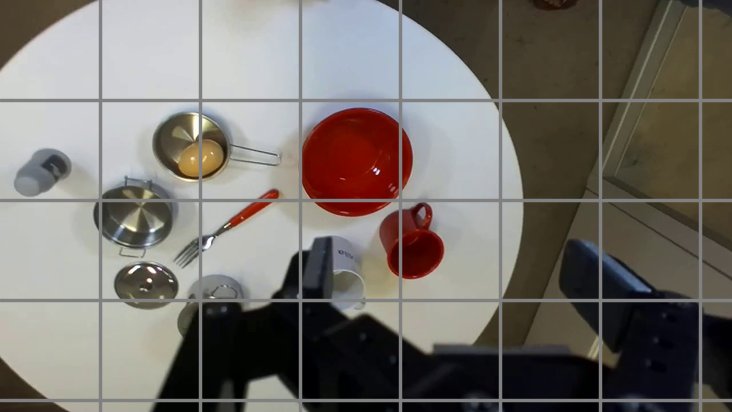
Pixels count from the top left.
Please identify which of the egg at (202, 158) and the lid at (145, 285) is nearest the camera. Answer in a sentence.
The egg is closer to the camera.
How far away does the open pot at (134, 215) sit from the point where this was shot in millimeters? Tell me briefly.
Maybe 611 mm.
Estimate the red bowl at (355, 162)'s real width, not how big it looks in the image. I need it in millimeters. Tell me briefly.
Approximately 161 mm.
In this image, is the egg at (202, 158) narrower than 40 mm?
No.
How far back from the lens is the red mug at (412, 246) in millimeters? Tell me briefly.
Maybe 675 mm.
